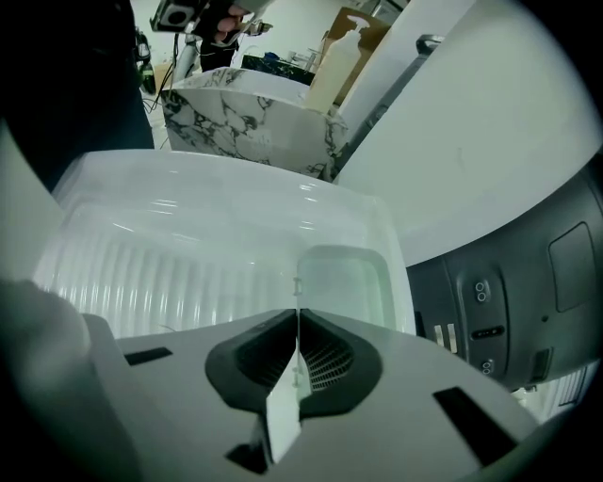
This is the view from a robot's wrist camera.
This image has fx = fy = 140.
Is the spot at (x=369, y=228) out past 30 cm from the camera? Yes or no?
No

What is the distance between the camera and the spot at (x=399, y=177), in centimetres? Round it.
16 cm

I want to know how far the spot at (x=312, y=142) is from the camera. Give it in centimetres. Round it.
33 cm

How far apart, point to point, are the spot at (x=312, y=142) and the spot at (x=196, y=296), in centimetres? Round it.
40 cm

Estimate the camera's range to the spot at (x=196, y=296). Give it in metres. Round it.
0.10 m

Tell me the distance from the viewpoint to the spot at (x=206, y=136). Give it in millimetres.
278 mm

